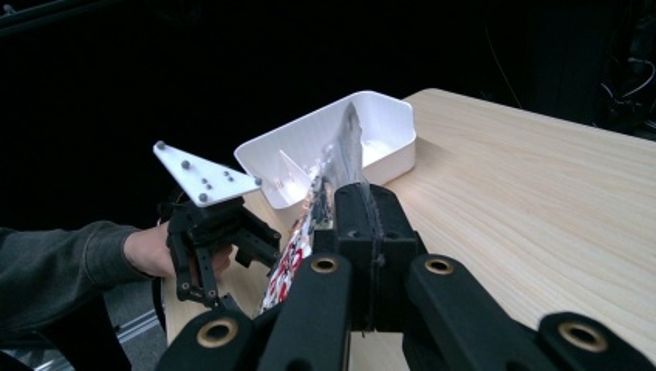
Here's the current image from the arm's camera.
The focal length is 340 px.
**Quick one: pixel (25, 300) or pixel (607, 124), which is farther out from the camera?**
My answer is pixel (607, 124).

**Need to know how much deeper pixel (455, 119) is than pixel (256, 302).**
That's about 19.7 cm.

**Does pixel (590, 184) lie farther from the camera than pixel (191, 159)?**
Yes.

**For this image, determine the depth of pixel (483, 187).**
The depth is 41.1 cm.

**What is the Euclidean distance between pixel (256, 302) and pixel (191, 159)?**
It's about 17.4 cm.

